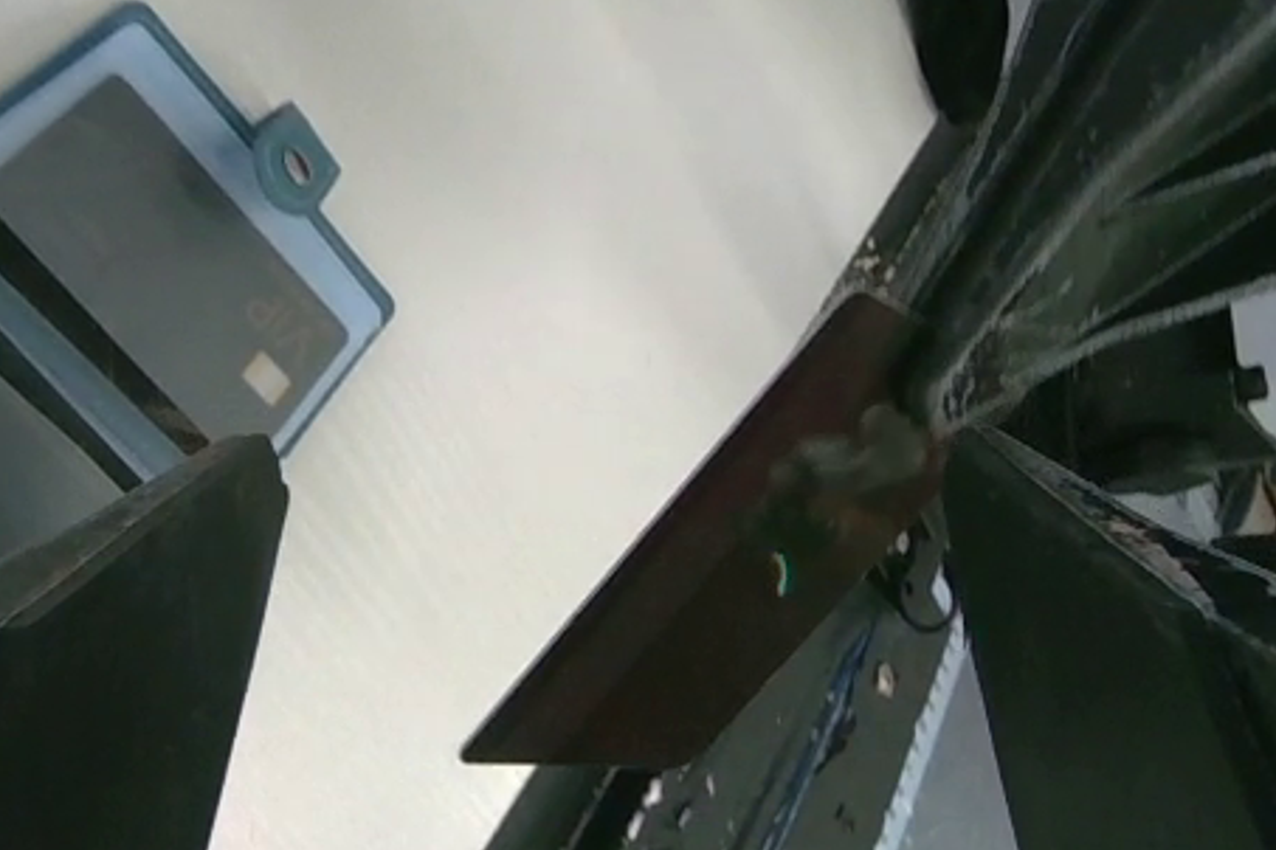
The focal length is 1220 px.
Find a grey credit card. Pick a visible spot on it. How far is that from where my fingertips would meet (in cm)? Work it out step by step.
Where the fingertips would meet: at (608, 443), depth ≈ 14.9 cm
Grey credit card: at (102, 223), depth ≈ 26.6 cm
Forward = object depth - fingertip depth = 26.6 - 14.9 = 11.7 cm
Right of the fingertips ≈ -11.2 cm
Down from the fingertips ≈ -3.3 cm
Distance = sqrt(forward^2 + right^2 + down^2) = sqrt(11.7^2 + (-11.2)^2 + (-3.3)^2) = 16.5 cm
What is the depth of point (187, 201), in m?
0.28
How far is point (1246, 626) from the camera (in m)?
0.08
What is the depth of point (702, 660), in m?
0.17
